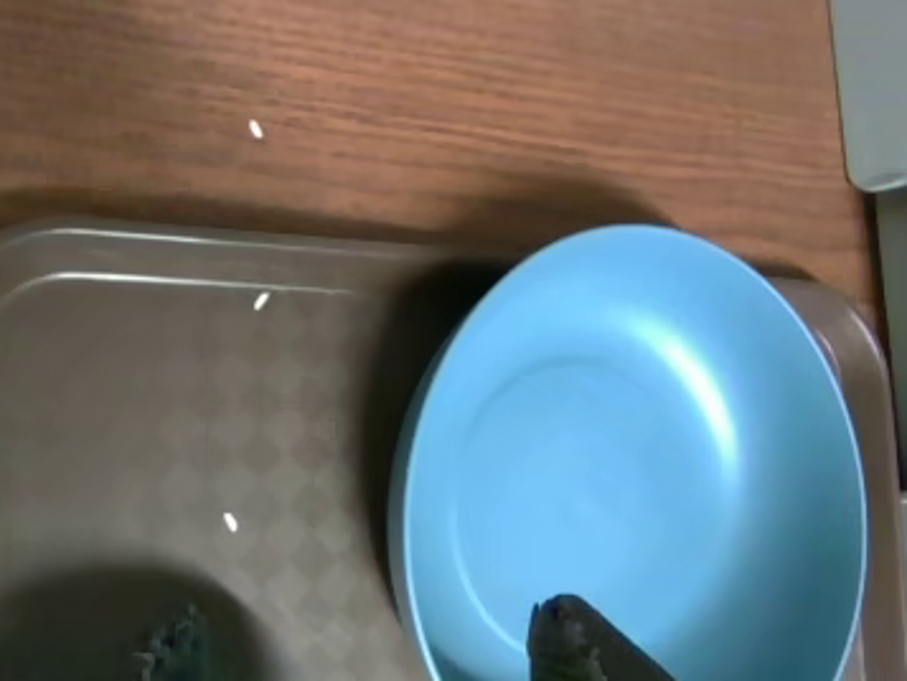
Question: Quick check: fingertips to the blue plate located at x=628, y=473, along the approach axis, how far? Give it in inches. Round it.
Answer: 8 in.

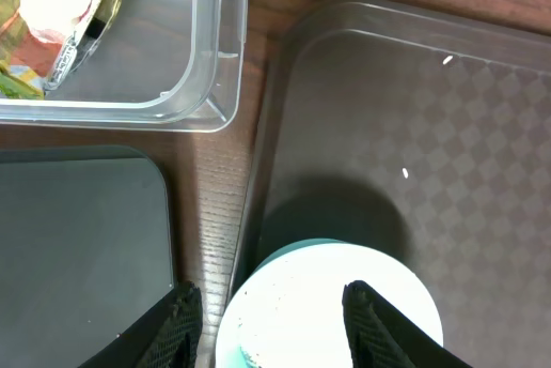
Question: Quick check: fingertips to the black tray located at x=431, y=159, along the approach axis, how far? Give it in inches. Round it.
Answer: 5 in.

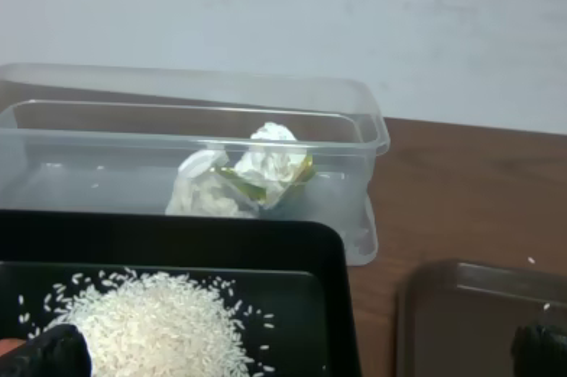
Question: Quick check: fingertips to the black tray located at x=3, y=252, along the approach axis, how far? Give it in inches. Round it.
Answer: 8 in.

